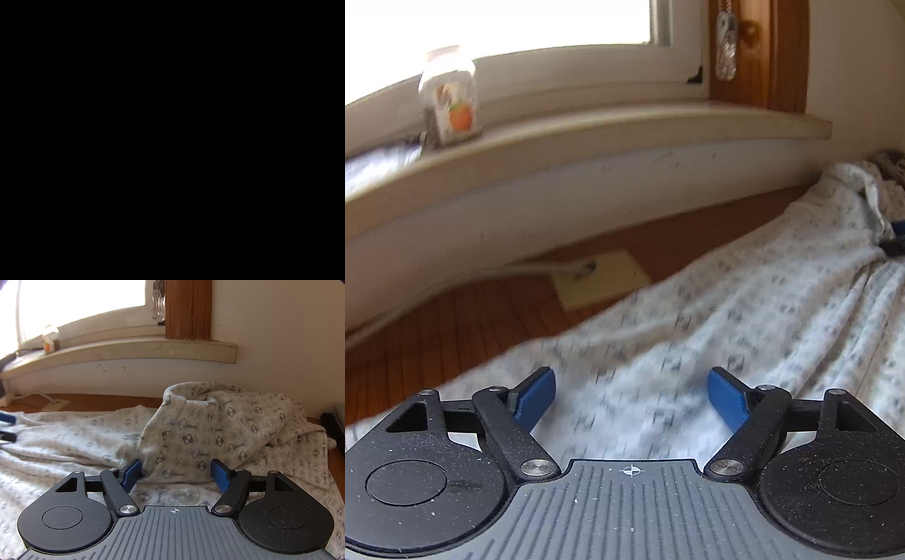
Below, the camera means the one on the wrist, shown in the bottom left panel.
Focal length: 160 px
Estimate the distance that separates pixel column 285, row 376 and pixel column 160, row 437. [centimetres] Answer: 24.9 centimetres
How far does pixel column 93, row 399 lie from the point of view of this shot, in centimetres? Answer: 29.7 centimetres
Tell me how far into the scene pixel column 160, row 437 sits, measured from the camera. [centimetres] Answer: 13.1 centimetres
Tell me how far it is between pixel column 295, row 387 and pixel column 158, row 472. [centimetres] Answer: 28.4 centimetres
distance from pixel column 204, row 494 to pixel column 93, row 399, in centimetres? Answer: 28.3 centimetres
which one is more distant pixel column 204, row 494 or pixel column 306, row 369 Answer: Pixel column 306, row 369
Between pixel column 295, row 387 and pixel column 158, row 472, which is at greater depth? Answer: Pixel column 295, row 387
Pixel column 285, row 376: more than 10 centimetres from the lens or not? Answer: Yes
